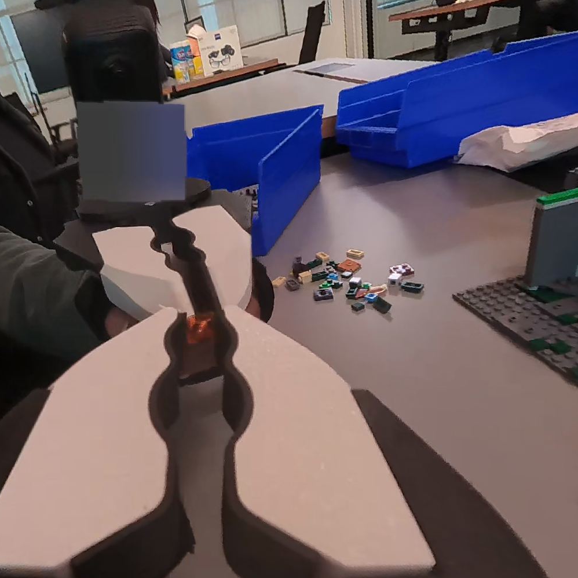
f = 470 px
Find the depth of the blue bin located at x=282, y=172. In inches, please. around 22.0 inches
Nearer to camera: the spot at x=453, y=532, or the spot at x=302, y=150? the spot at x=453, y=532
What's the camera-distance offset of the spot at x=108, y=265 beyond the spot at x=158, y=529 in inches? around 4.4 inches
